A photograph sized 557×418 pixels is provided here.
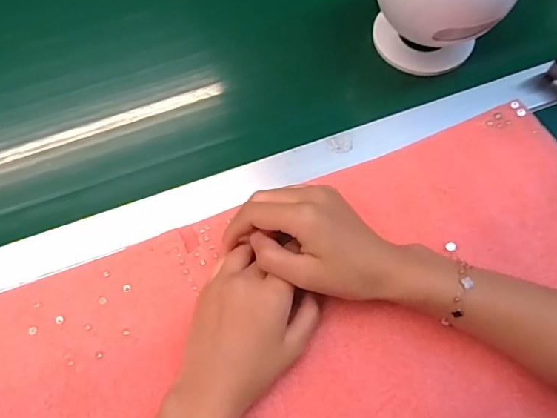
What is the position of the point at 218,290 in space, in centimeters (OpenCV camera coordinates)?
(-4.0, 5.5, 30.4)

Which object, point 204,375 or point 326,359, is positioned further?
point 326,359

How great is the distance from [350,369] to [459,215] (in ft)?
0.489

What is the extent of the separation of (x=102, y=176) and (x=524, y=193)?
34.8 centimetres

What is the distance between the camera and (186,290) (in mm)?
339

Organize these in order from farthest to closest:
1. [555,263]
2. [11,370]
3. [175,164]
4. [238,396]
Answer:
1. [175,164]
2. [555,263]
3. [11,370]
4. [238,396]

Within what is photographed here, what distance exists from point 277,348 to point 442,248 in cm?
15.3

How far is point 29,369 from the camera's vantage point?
312mm

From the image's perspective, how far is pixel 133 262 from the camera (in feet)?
1.134

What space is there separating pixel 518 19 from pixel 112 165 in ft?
3.765

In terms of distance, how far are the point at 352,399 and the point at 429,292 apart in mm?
90

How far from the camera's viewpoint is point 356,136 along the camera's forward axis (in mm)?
411

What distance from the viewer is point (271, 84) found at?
1.011m

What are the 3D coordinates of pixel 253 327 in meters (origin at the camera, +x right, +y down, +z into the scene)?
(-0.016, 0.076, 0.288)

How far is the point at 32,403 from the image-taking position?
0.302 m

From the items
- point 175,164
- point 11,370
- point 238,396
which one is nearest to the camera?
point 238,396

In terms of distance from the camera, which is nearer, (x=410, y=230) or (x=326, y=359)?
(x=326, y=359)

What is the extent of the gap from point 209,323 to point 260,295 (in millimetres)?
38

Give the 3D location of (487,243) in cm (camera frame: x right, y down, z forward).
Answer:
(15.9, 2.8, 35.7)

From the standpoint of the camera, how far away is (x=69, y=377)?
1.018 ft

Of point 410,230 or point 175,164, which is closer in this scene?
point 410,230

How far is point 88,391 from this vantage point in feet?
1.005

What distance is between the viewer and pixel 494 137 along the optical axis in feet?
1.300
